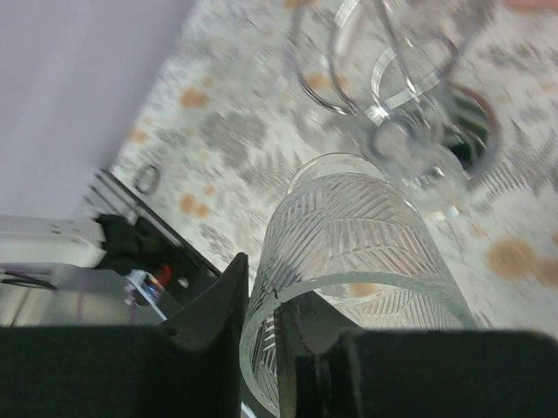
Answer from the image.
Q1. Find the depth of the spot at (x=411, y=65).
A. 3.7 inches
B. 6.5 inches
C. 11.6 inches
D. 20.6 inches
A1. D

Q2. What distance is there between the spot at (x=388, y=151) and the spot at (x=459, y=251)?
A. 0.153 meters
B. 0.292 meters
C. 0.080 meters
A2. A

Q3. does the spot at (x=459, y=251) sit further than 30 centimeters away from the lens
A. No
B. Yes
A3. B

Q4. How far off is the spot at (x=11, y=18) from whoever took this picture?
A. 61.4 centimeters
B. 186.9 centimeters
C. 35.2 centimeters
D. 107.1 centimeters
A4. A

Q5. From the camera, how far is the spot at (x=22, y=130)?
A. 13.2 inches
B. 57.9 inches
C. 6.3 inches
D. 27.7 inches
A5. D

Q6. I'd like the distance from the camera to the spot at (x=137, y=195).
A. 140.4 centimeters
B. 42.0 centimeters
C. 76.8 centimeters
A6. C

